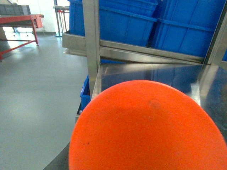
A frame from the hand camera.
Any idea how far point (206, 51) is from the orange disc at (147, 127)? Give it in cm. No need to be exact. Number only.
89
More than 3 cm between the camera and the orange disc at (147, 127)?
yes
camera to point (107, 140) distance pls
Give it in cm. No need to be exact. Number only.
7
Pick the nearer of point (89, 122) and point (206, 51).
point (89, 122)
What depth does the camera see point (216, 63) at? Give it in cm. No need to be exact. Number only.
74
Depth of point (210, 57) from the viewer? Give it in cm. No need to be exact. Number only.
73
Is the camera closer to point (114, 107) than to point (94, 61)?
yes
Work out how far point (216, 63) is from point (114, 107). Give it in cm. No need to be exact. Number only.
86
